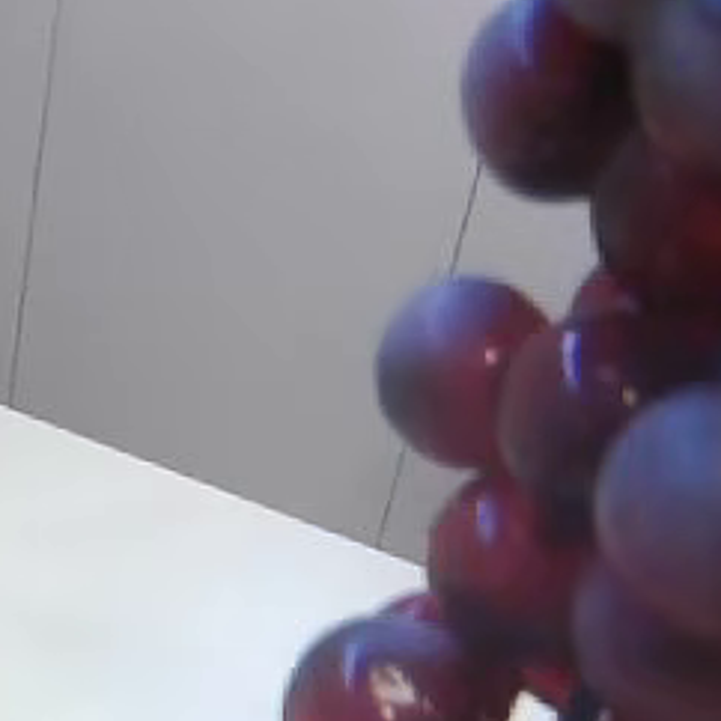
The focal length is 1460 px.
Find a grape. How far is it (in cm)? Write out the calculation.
Pixel: (457, 335)
Edges: (423, 450), (480, 281)
Apparent size = √((480 − 423)² + (450 − 281)²) = 178 px
Physical size ≈ 1.6 cm
Distance from the camera = focal length × physical size ÷ apparent size = 1460 × 1.6 ÷ 178 = 13.1 cm
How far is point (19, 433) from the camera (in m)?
0.773
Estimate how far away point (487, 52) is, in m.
0.122
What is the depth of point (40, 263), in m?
1.494
